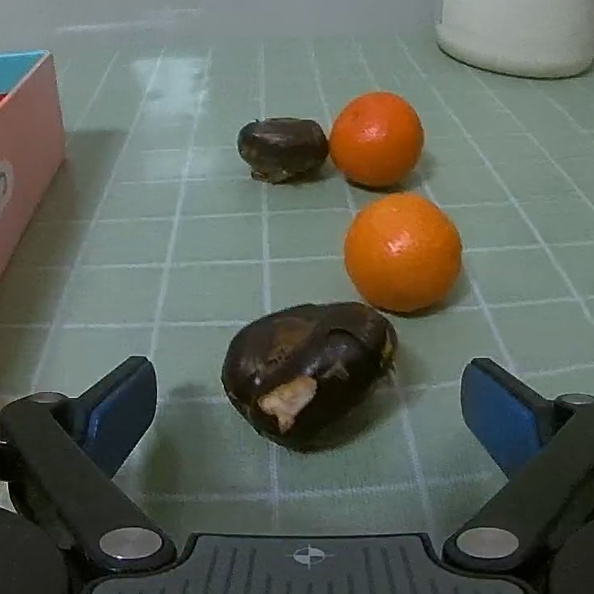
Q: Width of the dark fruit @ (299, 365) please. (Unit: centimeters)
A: 4.1 centimeters
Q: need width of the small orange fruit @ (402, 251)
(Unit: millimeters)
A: 36 millimeters
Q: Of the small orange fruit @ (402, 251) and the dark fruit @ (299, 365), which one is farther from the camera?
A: the small orange fruit
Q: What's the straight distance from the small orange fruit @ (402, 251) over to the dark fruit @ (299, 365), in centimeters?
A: 5.6 centimeters
